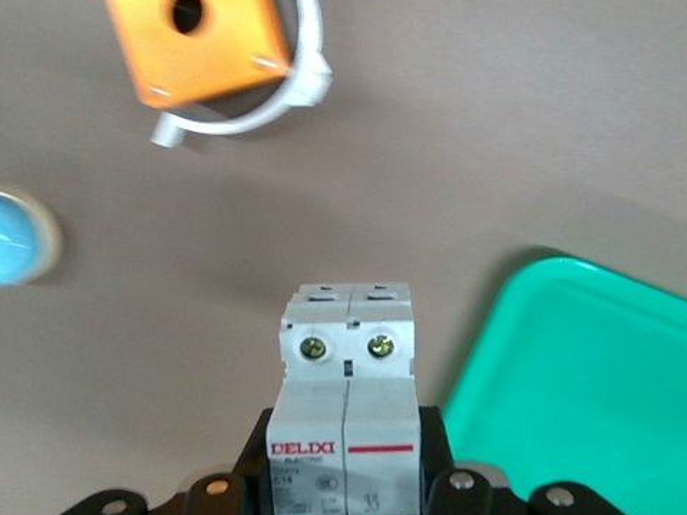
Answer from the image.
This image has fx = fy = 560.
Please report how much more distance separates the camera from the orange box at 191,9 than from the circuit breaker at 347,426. 14.2 cm
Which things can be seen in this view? There is a white circuit breaker, a black gripper, a green tray, an orange block, a white ring-shaped piece and a round blue object with a pale rim.
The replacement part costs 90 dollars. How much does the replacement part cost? 90 dollars
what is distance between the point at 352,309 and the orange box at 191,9 19.4 cm
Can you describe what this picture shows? A gripper holds a white DELIXI circuit breaker above a plain grey-brown surface, with a green tray, an orange block with a white ring and a round blue object around it.
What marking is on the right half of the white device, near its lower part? There is a horizontal red line across it.
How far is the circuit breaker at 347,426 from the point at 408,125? 23.9 cm
